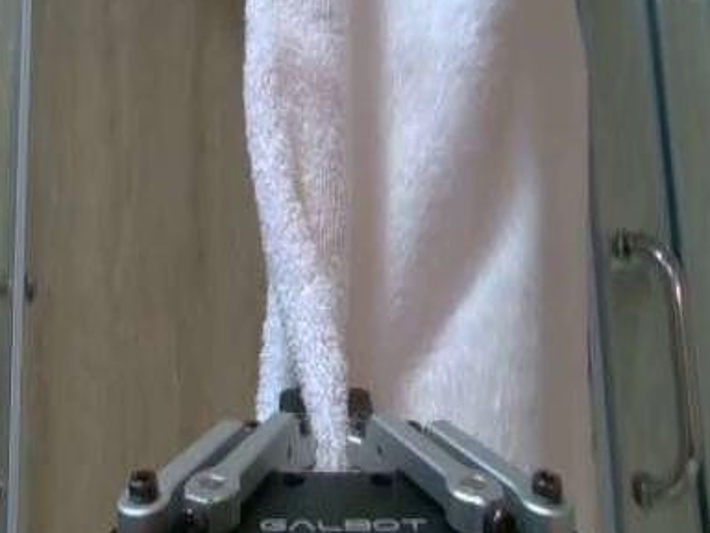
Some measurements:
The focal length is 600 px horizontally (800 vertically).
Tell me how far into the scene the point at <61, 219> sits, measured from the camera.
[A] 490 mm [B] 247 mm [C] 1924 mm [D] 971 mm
[D]
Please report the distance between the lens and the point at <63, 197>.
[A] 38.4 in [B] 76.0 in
[A]
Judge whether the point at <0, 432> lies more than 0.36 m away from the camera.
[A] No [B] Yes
[B]
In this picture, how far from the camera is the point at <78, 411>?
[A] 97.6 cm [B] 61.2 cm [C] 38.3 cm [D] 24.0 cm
[A]
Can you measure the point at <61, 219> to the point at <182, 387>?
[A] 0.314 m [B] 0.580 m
[A]
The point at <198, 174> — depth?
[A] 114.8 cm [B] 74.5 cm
[A]
